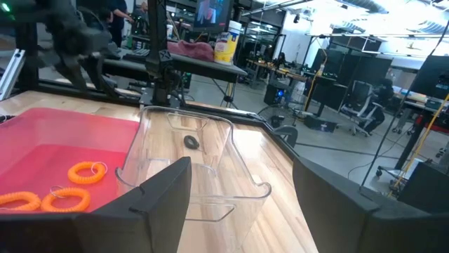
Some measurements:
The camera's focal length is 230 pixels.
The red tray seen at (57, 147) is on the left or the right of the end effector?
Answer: left
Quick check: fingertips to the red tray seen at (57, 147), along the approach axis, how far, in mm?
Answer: roughly 275 millimeters
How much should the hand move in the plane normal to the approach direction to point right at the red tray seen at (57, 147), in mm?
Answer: left by 312 millimeters; down by 122 millimeters
